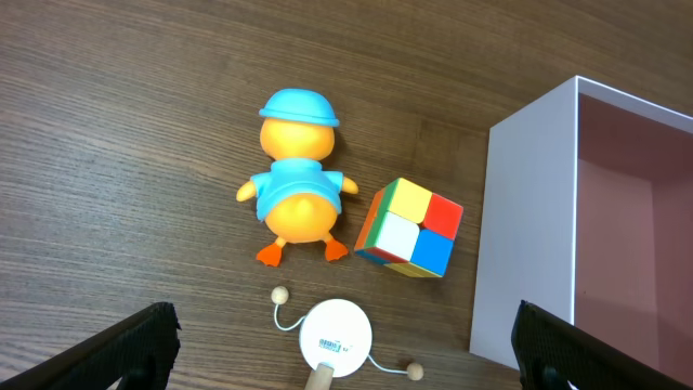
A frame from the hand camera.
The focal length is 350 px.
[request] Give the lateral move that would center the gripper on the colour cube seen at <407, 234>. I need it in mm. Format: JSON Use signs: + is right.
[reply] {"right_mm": 39}
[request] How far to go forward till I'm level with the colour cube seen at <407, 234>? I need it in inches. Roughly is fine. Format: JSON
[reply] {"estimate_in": 5}
